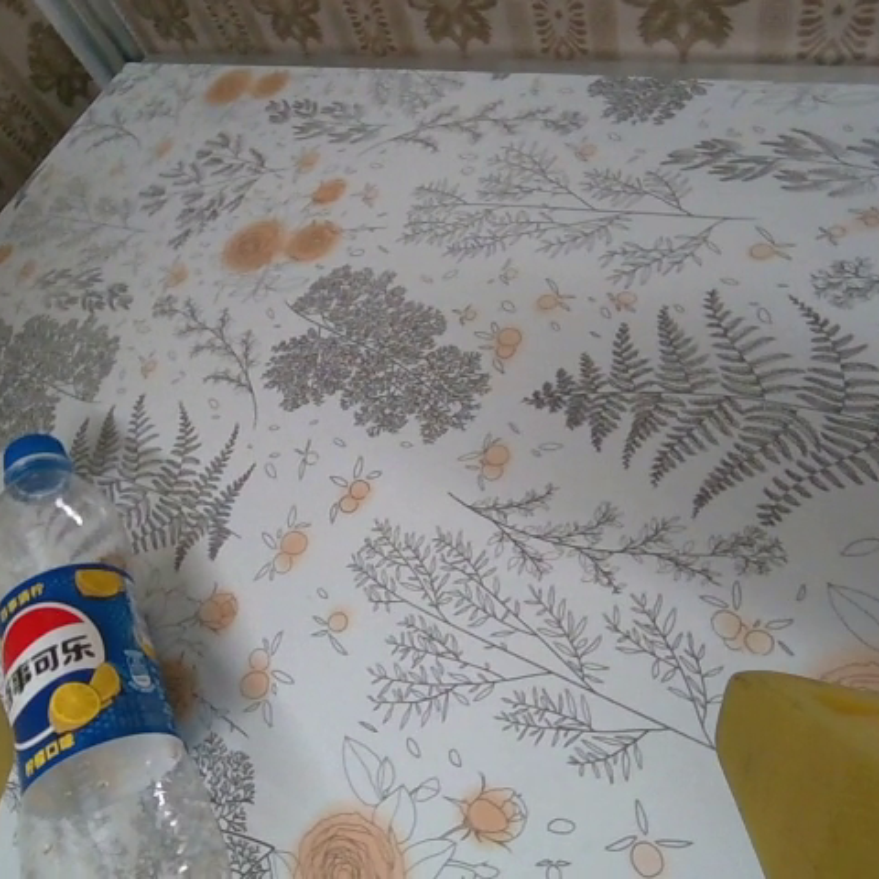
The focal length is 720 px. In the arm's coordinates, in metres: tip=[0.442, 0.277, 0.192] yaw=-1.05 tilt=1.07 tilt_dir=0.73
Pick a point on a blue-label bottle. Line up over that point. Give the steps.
Blue-label bottle: pixel (85, 715)
Where the gripper would land: (561, 826)
Offset right in the image ≈ -0.147 m
Offset up in the image ≈ 0.037 m
Image right, in the arm's axes = (cos(yaw), sin(yaw)) = (cos(-1.05), sin(-1.05)) = (0.498, -0.867)
Image up, in the arm's axes = (-sin(yaw), cos(yaw)) = (0.867, 0.498)
Move = offset right × image right + offset up × image up = -0.147 × (0.498, -0.867) + 0.037 × (0.867, 0.498) = (-0.041, 0.146) m
Target = tip + move = (0.442, 0.277) + (-0.041, 0.146) = (0.401, 0.423) m
Length of the move = √((-0.041)² + 0.146²) = 0.152 m
Lined up already (within 0.02 m)? 0.152 ≥ 0.02, so no
